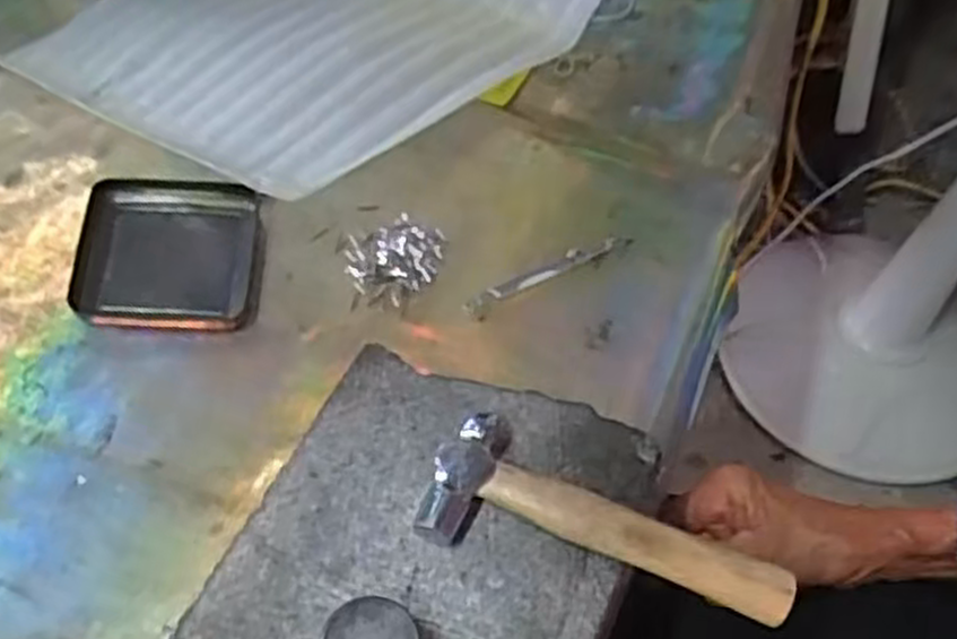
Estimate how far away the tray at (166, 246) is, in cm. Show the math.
Opposite edges: (74, 255), (264, 255)
Physical size ≈ 10.8 cm
Apparent size = 264 − 74 = 190 px
Focal length ≈ 900 px
Depth = focal length × physical size ÷ apparent size = 900 × 10.8 ÷ 190 = 51.2 cm
